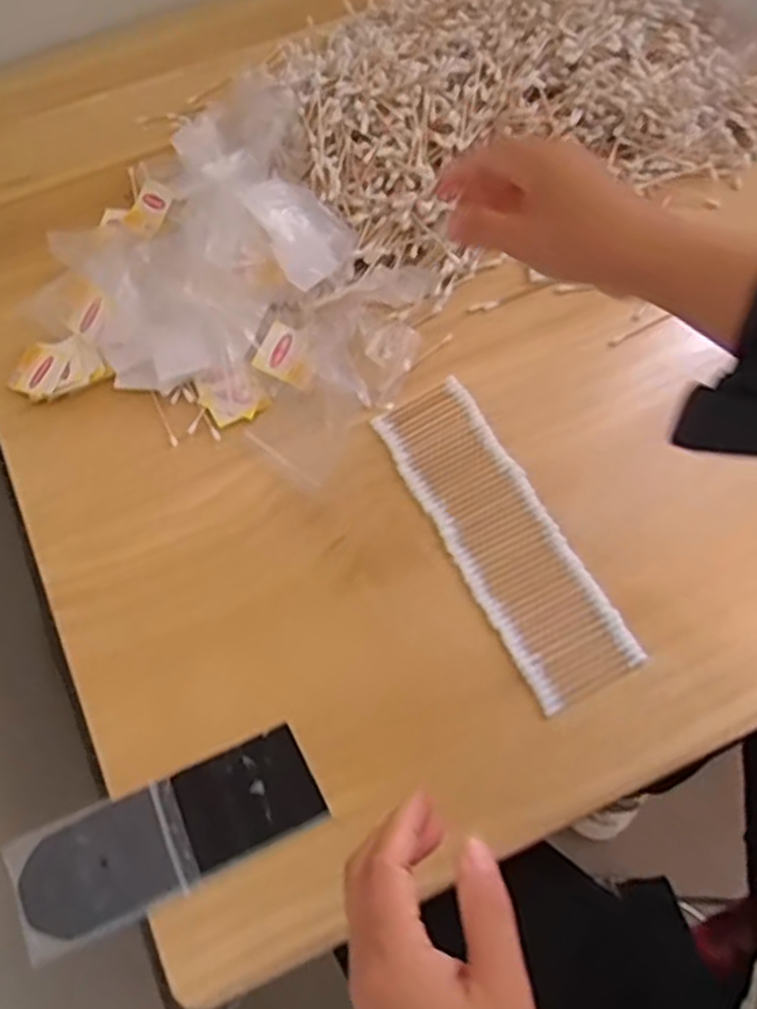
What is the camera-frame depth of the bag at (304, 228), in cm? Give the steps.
Edges: (271, 177), (330, 278)
Physical span parallel to the image plane: about 8.2 cm
Span in the image = sqrt((330 - 271)^2 + (278 - 177)^2) = 117 px
Focal length: about 780 px
Depth = focal length * physical span / span in the image = 780 * 8.2 / 117 = 54.7 cm
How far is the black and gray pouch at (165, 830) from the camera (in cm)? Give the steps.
Edges: (19, 916), (316, 778)
Physical span parallel to the image plane: about 18.5 cm
Span in the image = sqrt((316 - 19)^2 + (916 - 778)^2) = 327 px
Depth = focal length * physical span / span in the image = 780 * 18.5 / 327 = 44.1 cm
